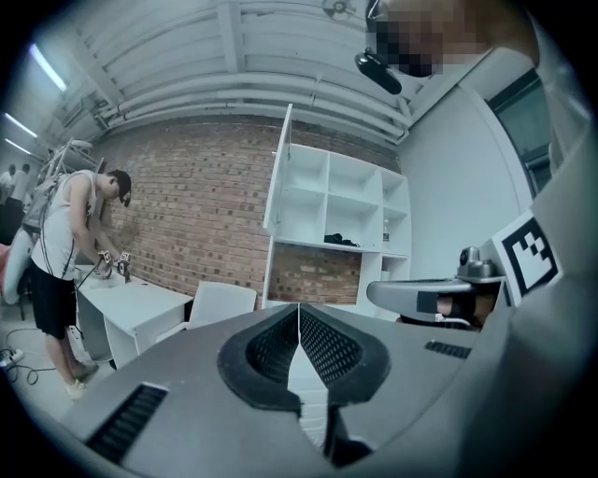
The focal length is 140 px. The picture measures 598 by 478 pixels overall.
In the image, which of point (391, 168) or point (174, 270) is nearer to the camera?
point (174, 270)

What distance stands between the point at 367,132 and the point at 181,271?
7.654 ft

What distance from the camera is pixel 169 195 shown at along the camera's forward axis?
96.4 centimetres

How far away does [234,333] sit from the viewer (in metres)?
0.062

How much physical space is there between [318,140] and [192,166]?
1.224 metres

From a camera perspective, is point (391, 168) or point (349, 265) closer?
point (349, 265)

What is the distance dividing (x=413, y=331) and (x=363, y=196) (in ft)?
4.048

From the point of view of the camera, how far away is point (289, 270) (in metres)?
1.055

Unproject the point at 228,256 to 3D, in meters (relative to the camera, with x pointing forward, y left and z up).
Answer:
(1.000, 0.528, -0.151)

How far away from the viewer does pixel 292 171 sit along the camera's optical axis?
3.500 feet

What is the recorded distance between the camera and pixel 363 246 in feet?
3.361

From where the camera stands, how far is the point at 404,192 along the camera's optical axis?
0.973 m

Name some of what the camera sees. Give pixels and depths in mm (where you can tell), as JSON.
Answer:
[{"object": "person", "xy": [70, 271]}, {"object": "white wall cabinet", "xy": [346, 210], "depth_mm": 1072}]

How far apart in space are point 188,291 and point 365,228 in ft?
4.884

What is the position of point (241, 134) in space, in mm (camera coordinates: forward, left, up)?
(1131, 544, 978)

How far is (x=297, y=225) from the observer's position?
102.3 centimetres

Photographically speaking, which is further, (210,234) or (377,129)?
(377,129)

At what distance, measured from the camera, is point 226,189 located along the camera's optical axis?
105.2cm
